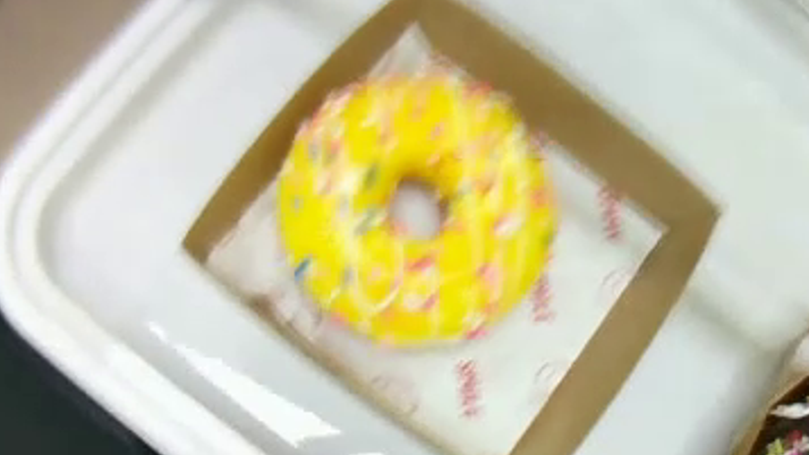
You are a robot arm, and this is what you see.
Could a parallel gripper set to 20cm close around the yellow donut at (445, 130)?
Yes.
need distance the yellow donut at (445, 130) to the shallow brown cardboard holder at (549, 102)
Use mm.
51mm.
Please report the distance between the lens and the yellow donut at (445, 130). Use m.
0.26m.
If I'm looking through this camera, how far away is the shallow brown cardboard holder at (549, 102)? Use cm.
30cm.
